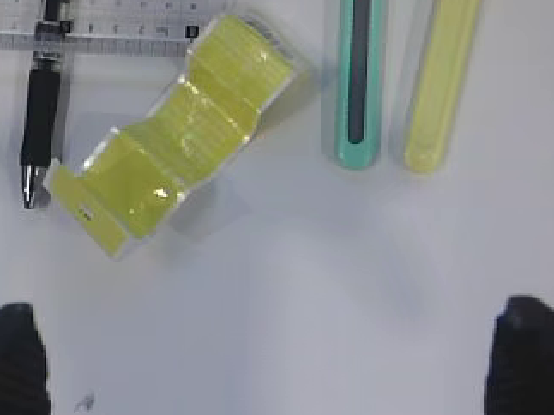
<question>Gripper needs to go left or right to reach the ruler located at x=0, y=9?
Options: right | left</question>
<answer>left</answer>
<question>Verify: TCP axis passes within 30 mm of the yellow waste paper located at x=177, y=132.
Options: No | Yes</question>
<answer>No</answer>
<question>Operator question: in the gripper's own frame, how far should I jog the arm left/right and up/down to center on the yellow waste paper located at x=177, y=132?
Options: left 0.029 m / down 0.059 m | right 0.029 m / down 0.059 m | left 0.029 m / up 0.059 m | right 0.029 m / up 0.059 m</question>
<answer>left 0.029 m / down 0.059 m</answer>
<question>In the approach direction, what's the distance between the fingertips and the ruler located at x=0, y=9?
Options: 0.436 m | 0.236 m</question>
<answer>0.236 m</answer>
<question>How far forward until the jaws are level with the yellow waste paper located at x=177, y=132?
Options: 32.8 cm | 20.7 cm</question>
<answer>20.7 cm</answer>
